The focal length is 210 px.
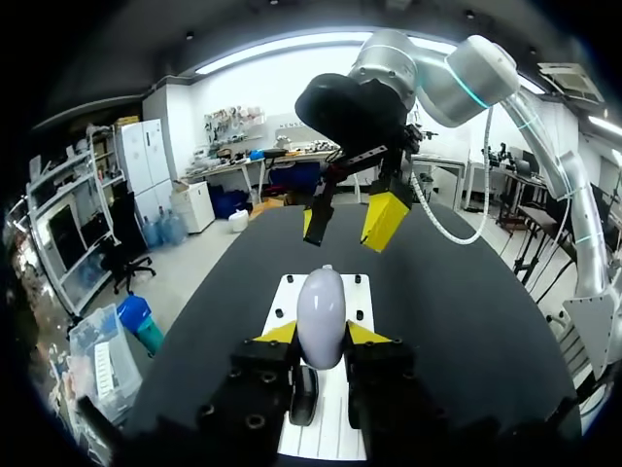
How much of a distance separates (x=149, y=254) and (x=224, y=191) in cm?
158.9

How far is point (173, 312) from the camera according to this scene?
1244 mm

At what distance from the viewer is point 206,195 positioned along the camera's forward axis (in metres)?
2.469

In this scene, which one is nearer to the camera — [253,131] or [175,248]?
[175,248]

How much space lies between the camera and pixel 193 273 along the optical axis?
65.98 inches

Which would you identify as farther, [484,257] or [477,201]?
[477,201]

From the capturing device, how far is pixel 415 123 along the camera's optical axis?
206.3 cm

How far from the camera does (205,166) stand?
266.4 centimetres

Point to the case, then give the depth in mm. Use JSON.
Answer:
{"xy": [321, 306], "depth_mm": 86}

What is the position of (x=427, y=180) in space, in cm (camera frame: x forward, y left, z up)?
(260.3, -146.8, 93.0)

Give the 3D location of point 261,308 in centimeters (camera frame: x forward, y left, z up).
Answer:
(32.1, 10.6, -10.7)

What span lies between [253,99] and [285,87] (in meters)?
0.550

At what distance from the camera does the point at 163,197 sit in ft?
8.035

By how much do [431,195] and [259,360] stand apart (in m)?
3.180

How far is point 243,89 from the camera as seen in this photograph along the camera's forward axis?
2.393 meters

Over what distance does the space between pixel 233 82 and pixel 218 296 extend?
3.635 metres

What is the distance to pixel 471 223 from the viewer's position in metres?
2.139
